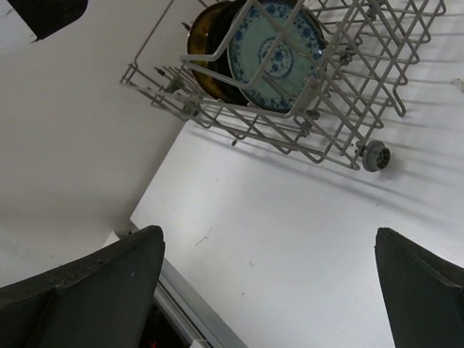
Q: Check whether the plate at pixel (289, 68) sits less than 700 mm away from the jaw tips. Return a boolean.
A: True
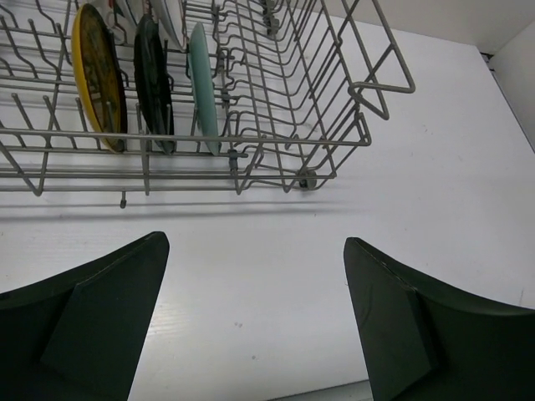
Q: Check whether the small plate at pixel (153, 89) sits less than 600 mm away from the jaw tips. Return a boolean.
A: True
